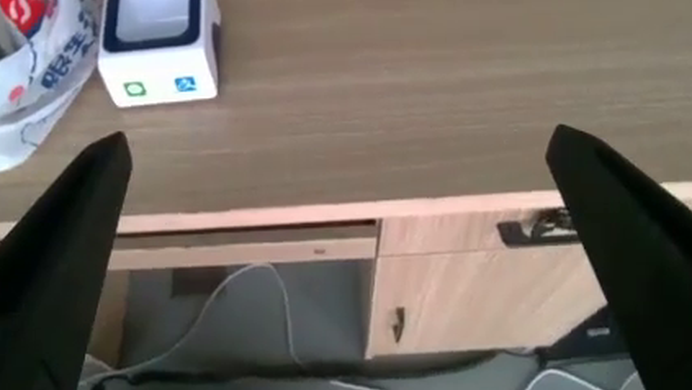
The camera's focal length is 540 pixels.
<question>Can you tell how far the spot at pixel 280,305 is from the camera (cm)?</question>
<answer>110.2 centimeters.</answer>
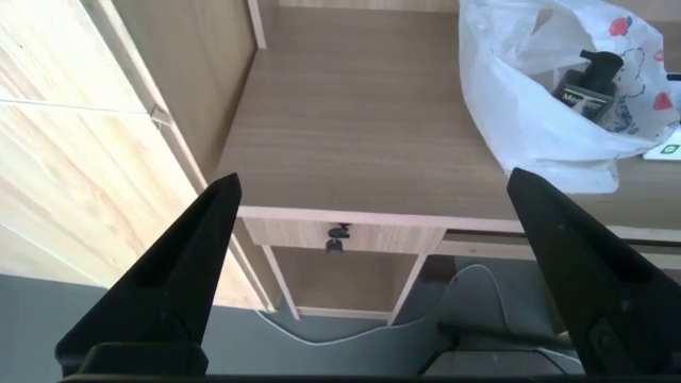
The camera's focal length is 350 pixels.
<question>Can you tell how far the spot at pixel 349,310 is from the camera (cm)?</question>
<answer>96.8 centimeters.</answer>
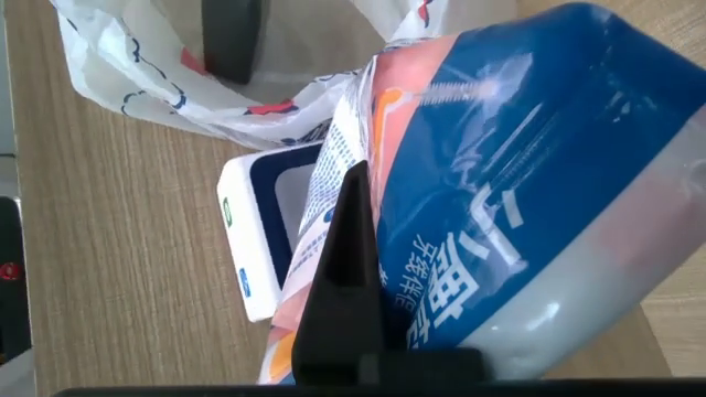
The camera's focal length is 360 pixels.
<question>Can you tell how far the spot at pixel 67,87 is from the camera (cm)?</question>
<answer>23.8 centimeters.</answer>
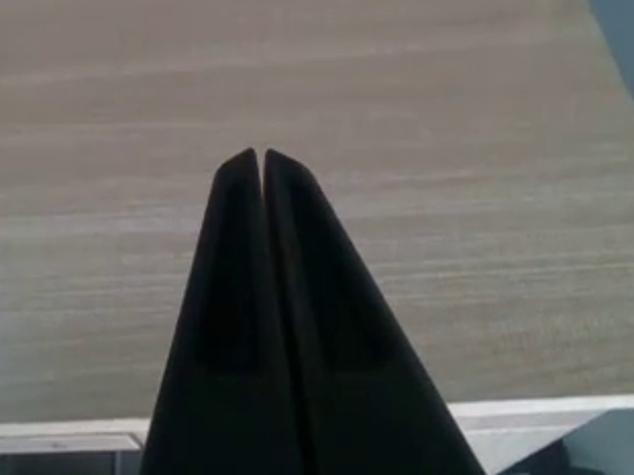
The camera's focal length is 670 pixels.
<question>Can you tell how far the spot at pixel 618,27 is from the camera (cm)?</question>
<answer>150.7 centimeters.</answer>
